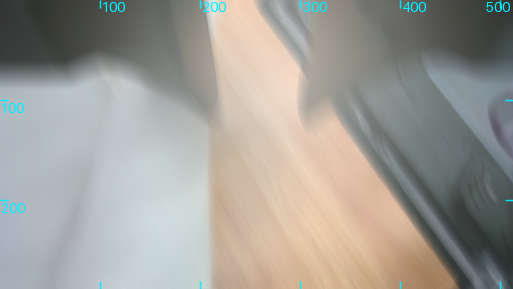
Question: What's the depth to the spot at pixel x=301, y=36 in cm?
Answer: 23.3 cm.

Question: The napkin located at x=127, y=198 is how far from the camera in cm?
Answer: 11.2 cm.

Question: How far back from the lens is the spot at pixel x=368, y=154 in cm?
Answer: 22.8 cm.

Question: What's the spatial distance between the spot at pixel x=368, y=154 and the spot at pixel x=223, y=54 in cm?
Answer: 14.9 cm.

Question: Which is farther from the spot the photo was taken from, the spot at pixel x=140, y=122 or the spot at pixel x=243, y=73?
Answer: The spot at pixel x=243, y=73.

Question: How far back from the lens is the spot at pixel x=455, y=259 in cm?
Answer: 20.7 cm.

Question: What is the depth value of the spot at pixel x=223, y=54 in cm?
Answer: 18.1 cm.

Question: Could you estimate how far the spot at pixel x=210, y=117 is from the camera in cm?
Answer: 13.3 cm.

